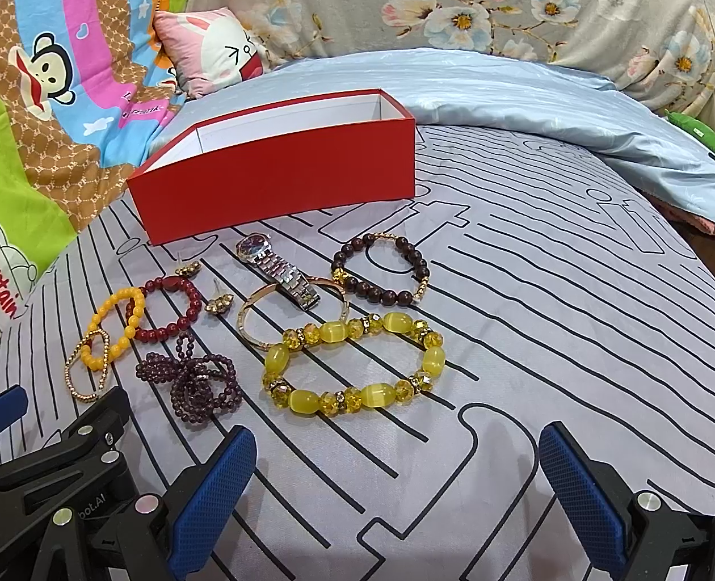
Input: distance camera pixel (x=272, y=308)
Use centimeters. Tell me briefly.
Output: Along the camera's viewing axis, pixel (x=272, y=308) is 19.5 cm out.
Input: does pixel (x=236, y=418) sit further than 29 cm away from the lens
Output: nope
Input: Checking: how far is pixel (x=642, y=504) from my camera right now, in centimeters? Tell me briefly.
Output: Pixel (x=642, y=504) appears at a camera distance of 4.8 cm.
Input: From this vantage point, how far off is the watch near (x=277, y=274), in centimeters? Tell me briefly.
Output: Looking through the camera, the watch near (x=277, y=274) is about 20.7 cm away.
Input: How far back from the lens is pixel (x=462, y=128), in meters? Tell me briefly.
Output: The depth of pixel (x=462, y=128) is 0.427 m.
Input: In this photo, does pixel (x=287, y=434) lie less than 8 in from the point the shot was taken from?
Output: yep
